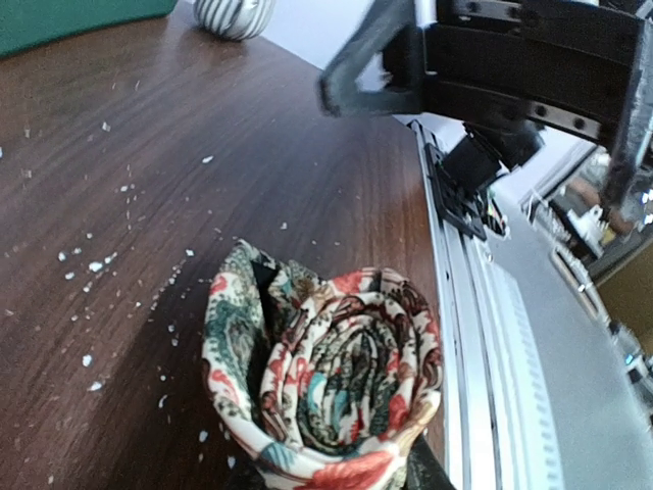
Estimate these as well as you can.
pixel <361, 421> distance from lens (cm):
7.2
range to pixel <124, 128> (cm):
17.1
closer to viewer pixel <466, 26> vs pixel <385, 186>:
pixel <466, 26>
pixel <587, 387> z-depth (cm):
29.0
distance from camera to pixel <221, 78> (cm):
28.3
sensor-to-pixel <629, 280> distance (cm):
195.9
